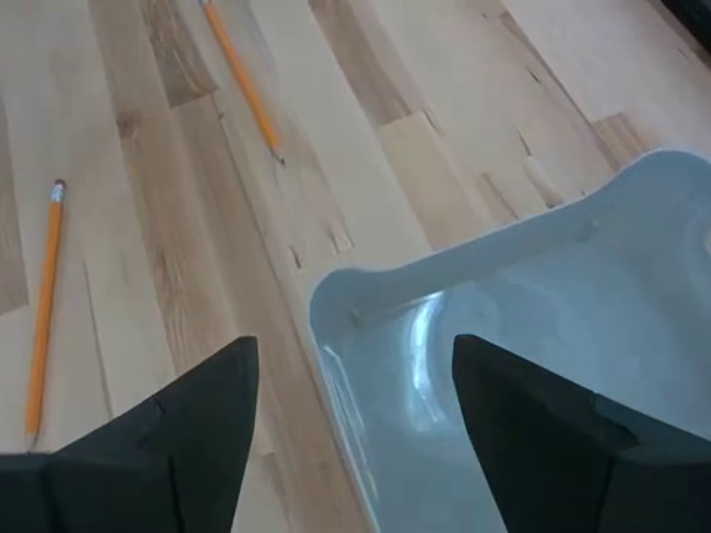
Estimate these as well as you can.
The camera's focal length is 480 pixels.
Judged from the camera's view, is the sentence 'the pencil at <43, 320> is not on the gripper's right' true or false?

true

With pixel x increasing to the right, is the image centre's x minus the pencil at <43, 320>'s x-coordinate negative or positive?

positive

